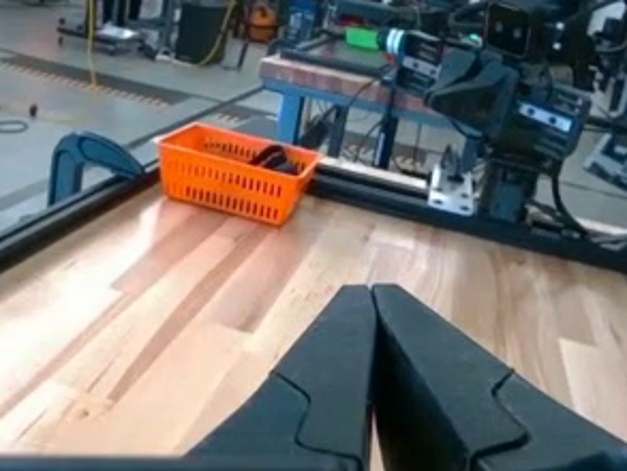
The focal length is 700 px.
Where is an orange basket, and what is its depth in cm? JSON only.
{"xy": [210, 178], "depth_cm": 67.3}
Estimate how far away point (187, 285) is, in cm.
53.2
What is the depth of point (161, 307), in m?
0.49
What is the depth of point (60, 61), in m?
5.32
